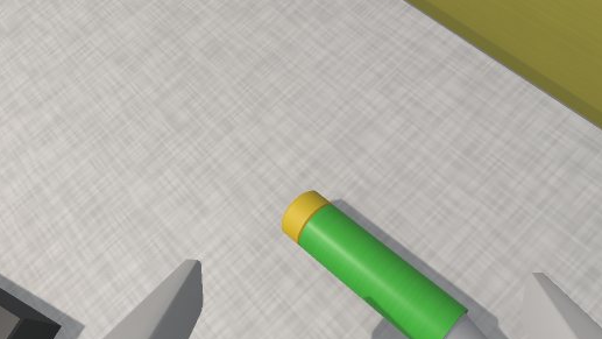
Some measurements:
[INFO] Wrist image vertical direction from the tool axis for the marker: Down.
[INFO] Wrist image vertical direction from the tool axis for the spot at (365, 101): Up.
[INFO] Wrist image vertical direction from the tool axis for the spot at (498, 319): Down.
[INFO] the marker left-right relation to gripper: Right.
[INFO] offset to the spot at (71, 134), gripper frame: Left: 5.0 inches, up: 0.3 inches, forward: 4.4 inches.
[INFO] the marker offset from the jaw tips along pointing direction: 1.1 inches.
